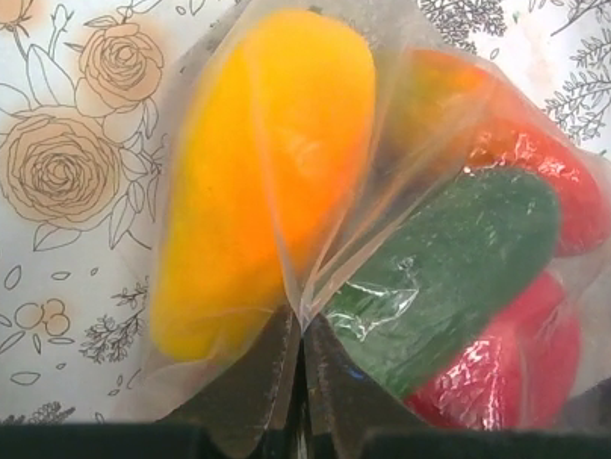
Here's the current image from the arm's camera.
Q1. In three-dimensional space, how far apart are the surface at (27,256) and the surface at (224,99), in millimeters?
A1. Roughly 90 mm.

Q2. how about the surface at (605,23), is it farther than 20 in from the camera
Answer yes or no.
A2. No.

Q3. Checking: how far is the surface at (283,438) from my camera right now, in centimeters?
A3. Roughly 7 cm.

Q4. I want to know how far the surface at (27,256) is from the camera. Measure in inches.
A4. Roughly 8 in.

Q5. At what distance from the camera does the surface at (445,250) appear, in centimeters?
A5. Roughly 18 cm.

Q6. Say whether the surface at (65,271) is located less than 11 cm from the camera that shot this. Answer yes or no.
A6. No.

